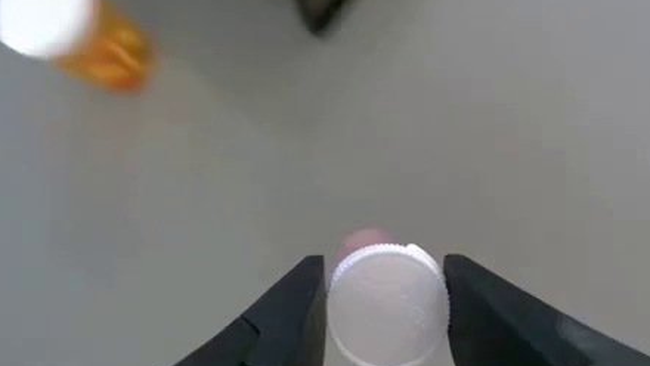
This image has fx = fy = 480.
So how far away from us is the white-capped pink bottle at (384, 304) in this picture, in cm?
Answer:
Around 9.9 cm.
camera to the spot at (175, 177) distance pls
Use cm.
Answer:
Close to 25.2 cm.
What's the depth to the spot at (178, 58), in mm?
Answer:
The camera is 259 mm from the spot at (178, 58).
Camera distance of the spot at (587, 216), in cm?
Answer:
That's 21.6 cm.
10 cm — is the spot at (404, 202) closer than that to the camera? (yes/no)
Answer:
No
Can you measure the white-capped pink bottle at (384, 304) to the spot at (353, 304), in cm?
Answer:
Looks like 0.6 cm.
